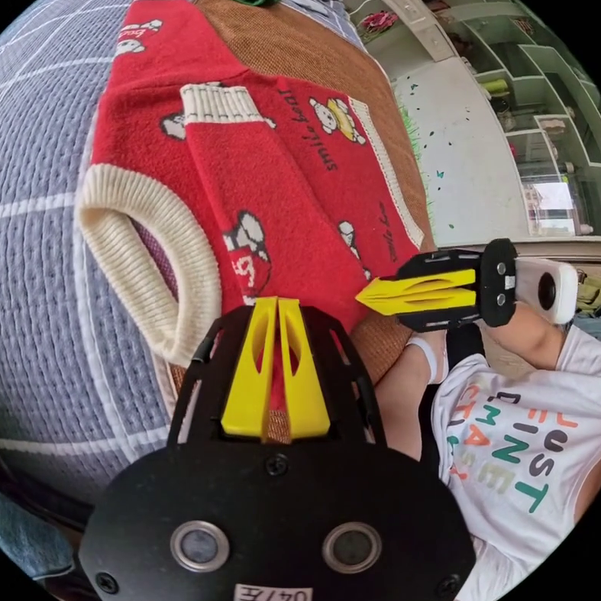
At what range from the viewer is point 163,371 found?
23.3 centimetres

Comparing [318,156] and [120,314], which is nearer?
[120,314]

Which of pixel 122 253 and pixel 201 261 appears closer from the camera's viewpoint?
pixel 122 253

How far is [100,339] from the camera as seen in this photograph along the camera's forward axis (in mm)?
183

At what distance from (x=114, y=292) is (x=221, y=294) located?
141 mm

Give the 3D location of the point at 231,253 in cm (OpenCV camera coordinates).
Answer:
(-9.1, -6.3, 27.1)

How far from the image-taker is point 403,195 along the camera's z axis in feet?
2.13

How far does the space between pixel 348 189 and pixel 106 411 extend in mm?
609

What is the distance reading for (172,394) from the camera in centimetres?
23.7

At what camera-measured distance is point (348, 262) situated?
39.2 cm

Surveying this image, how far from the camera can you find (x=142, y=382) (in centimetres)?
21.5

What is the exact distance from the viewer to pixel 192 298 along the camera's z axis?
243 millimetres

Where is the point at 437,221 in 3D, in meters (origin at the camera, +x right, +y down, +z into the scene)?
(1.547, -0.861, 2.040)

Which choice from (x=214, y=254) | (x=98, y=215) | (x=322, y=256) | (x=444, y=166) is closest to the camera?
(x=98, y=215)

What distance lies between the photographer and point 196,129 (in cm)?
22.6

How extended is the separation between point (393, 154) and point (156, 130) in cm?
76.2

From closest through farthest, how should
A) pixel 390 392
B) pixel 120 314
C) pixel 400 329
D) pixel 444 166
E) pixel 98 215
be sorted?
pixel 98 215
pixel 120 314
pixel 390 392
pixel 400 329
pixel 444 166

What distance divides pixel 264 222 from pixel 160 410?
0.31m

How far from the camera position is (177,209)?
22.7 cm

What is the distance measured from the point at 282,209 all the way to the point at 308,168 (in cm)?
14.0

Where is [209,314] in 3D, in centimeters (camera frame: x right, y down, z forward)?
(-11.5, 1.8, 25.7)

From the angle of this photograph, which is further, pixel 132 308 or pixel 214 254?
pixel 214 254

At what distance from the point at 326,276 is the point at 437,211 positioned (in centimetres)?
240.6
